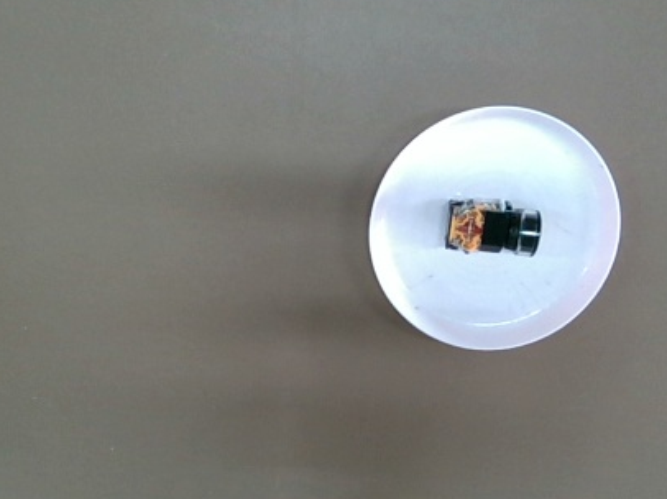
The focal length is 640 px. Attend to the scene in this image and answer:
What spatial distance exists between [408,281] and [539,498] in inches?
9.36

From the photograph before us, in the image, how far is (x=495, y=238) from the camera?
456mm

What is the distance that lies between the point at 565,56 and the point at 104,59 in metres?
0.328

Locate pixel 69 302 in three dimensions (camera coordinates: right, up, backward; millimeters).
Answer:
(-214, -44, -525)

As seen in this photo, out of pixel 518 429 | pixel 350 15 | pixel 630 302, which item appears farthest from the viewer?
pixel 518 429

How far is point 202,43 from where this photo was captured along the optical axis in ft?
1.523

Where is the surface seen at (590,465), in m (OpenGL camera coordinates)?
(0.225, -0.189, -0.532)

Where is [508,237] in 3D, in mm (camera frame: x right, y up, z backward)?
(127, 9, -457)

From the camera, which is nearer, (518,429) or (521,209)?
(521,209)

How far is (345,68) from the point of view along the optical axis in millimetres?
462

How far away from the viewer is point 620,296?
0.491 m

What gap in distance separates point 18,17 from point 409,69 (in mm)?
279

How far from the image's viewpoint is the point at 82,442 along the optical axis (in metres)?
0.559

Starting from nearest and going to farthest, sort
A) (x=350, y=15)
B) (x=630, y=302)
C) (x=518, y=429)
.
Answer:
(x=350, y=15)
(x=630, y=302)
(x=518, y=429)

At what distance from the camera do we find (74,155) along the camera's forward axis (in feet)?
1.614

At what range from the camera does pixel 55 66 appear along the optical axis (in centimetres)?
47.6

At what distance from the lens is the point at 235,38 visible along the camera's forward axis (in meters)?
0.462

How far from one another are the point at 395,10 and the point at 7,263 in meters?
0.358

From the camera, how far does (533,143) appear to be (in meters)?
0.461

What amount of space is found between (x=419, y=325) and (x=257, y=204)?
15.6 centimetres

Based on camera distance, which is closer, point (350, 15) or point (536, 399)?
point (350, 15)

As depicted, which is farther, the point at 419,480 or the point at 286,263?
the point at 419,480

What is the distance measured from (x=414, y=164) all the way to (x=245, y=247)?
0.476 feet
